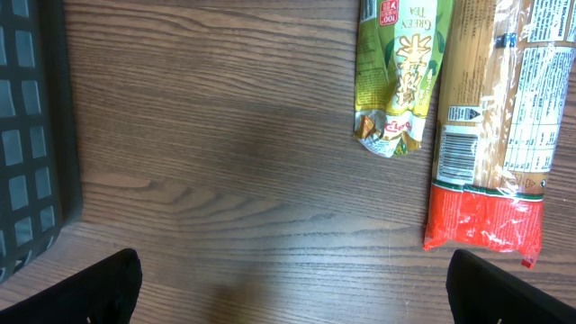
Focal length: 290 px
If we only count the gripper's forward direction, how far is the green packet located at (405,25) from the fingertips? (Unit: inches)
Around 5.3 in
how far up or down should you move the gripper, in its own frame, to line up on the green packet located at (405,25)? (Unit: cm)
7.0 cm up
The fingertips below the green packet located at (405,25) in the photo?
Yes
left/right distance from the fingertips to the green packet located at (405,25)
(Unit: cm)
7.5 cm right
